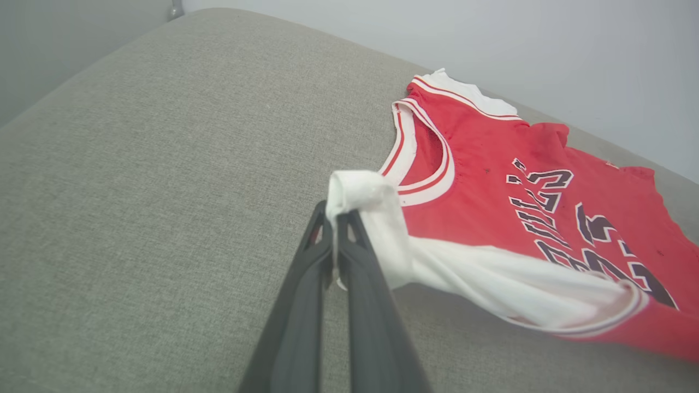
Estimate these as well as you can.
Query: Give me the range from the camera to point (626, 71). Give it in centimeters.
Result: 53.8 cm
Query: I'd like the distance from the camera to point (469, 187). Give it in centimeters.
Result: 25.5 cm
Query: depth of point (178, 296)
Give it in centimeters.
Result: 16.1 cm
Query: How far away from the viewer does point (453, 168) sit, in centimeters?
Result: 26.2 cm
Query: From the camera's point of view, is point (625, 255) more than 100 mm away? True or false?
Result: true
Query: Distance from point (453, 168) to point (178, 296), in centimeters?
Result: 24.5 cm
